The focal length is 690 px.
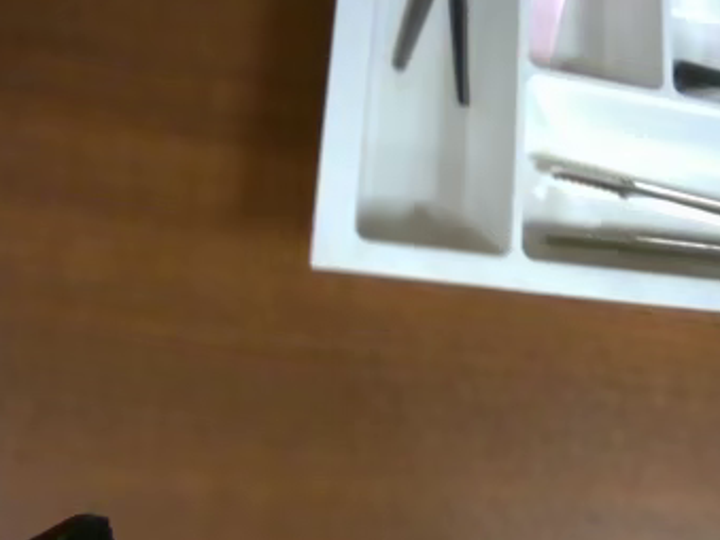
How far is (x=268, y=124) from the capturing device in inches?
14.39

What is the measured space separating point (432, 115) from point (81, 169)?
0.176 m

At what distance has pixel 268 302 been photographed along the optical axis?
1.126ft

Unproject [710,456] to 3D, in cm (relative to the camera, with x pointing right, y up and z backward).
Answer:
(19.1, -10.1, -35.0)

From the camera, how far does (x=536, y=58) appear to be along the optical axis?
15.38 inches

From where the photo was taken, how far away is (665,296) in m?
0.314

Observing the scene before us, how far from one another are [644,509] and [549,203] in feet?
0.560

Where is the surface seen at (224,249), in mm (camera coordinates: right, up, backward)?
(-64, 9, -347)

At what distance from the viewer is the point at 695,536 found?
13.30 inches

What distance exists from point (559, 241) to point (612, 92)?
80 mm

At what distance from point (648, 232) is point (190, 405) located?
25.8cm

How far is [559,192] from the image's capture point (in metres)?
0.373

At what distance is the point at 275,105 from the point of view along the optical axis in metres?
0.368

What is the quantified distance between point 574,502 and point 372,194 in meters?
0.189

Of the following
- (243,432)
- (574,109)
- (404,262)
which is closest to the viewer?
(404,262)

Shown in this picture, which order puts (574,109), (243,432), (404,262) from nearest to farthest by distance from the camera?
(404,262), (243,432), (574,109)

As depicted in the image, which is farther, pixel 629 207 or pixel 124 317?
pixel 629 207

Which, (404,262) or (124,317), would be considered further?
(124,317)

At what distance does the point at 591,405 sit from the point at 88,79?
30.1 centimetres

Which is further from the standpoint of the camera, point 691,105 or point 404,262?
point 691,105

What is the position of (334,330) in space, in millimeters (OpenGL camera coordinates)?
(-12, -30, -344)

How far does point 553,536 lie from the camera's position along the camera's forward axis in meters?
0.330

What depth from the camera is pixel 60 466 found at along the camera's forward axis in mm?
315
